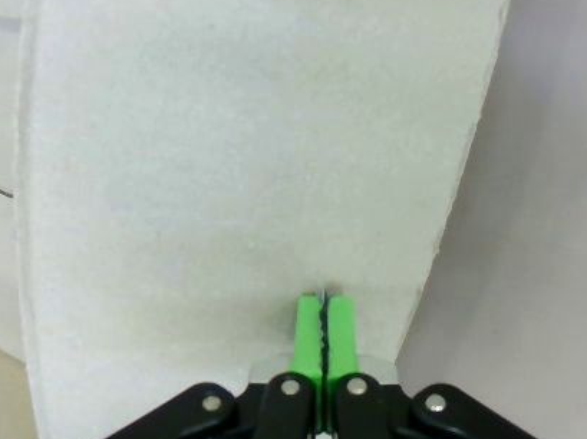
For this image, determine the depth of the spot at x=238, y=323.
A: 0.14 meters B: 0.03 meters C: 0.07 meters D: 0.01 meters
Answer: A: 0.14 meters
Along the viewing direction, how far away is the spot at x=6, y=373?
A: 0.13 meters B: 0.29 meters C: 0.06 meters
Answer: B: 0.29 meters
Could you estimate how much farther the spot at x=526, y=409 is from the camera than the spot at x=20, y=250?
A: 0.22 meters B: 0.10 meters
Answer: B: 0.10 meters
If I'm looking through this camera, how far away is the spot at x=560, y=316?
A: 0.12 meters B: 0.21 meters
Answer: B: 0.21 meters
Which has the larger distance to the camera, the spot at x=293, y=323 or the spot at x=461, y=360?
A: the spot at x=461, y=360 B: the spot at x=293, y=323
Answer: A: the spot at x=461, y=360
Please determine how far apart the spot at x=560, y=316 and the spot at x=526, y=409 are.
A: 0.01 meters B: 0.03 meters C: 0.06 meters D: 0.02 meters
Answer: C: 0.06 meters
